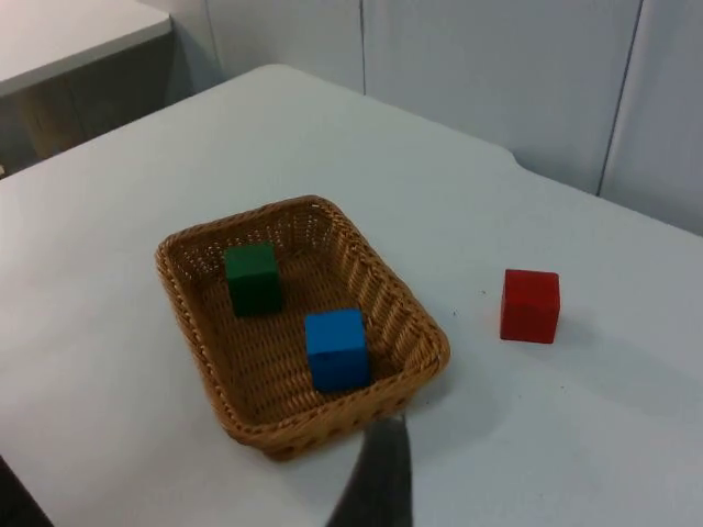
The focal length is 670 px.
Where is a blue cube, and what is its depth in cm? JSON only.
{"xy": [337, 357], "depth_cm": 55.9}
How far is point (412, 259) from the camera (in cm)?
73.8
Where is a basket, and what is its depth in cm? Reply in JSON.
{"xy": [249, 359], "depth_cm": 62.5}
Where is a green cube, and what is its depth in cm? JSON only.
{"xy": [249, 264], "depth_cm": 64.9}
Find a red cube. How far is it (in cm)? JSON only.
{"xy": [531, 306], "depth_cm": 60.5}
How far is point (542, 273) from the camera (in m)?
0.63
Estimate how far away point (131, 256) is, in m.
0.77
